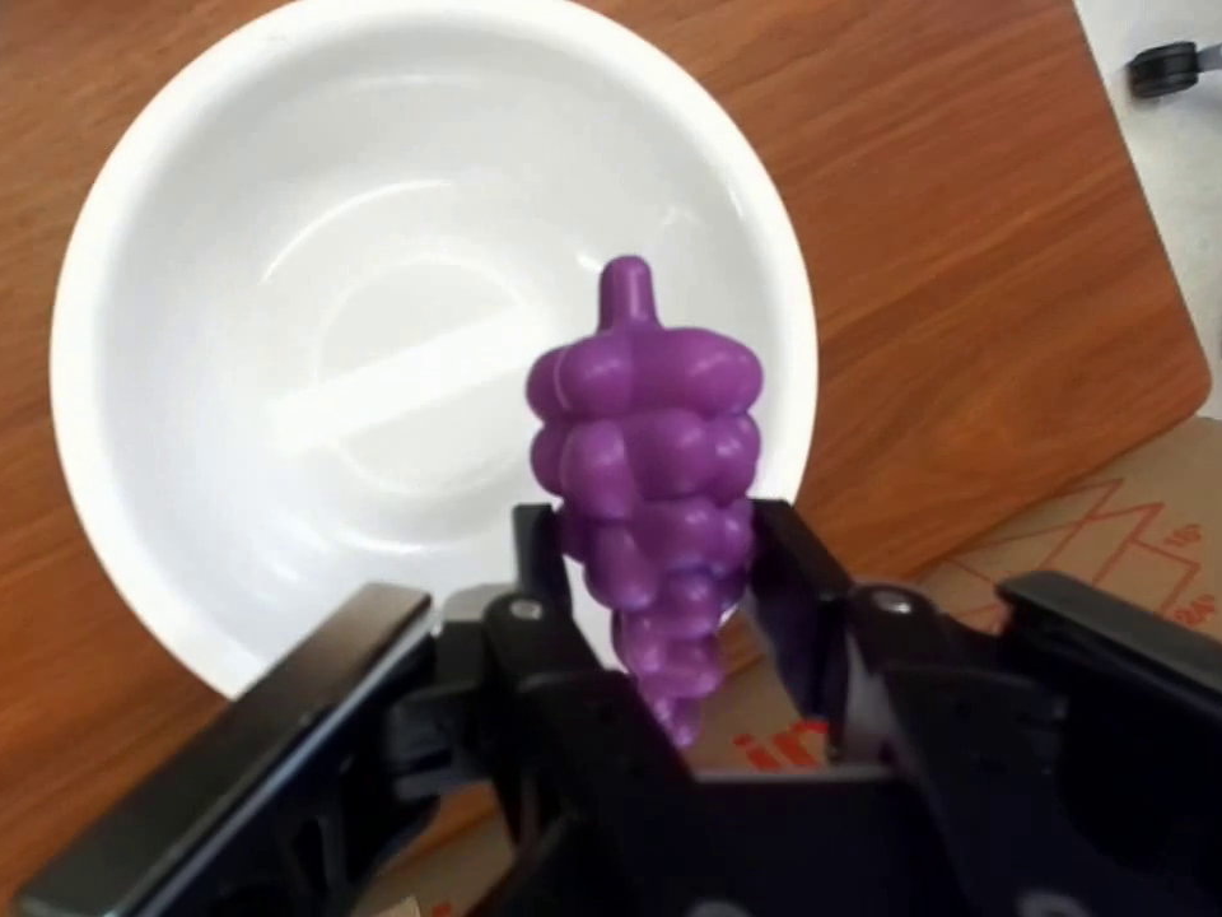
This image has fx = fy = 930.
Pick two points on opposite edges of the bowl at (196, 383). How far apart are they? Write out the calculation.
Physical size ≈ 19.9 cm
Opposite edges: (54, 422), (765, 172)
Apparent size = sqrt((765 - 54)^2 + (422 - 172)^2) = 754 px
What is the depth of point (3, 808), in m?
0.315
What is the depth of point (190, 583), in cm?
25.2
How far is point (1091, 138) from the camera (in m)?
0.355
